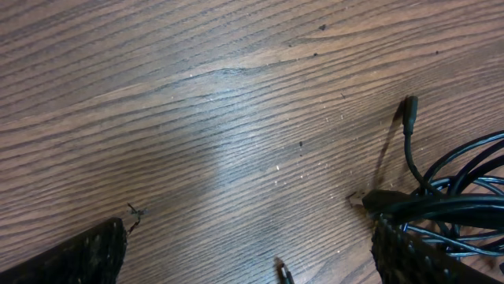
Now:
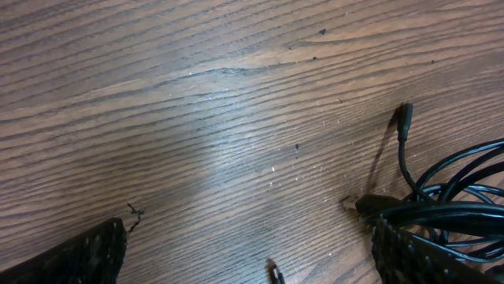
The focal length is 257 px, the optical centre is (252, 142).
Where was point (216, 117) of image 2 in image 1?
[218, 118]
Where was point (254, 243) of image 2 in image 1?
[261, 242]
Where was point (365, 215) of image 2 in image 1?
[372, 211]
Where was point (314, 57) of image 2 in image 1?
[315, 54]
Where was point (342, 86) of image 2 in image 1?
[345, 81]
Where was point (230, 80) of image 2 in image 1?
[231, 81]
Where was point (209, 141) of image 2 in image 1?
[213, 142]
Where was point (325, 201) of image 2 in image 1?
[332, 198]
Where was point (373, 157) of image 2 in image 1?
[379, 152]
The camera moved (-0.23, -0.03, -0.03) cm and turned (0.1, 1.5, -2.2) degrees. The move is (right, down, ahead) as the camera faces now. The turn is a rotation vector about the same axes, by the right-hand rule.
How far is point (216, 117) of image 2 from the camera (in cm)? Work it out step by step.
Match in image 1: (218, 118)
Lens distortion: small
With the camera's turn undone = (218, 118) rotated by (-0.1, -1.5, 2.2) degrees = (212, 117)
Disparity in x = 212 - 216 = -4 px, too small to triangulate
Estimated depth ≈ 17.5 cm
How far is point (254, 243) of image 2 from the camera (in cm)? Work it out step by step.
Match in image 1: (261, 242)
Lens distortion: small
With the camera's turn undone = (261, 242) rotated by (-0.1, -1.5, 2.2) degrees = (250, 243)
Disparity in x = 250 - 254 = -4 px, too small to triangulate
Estimated depth ≈ 18.0 cm
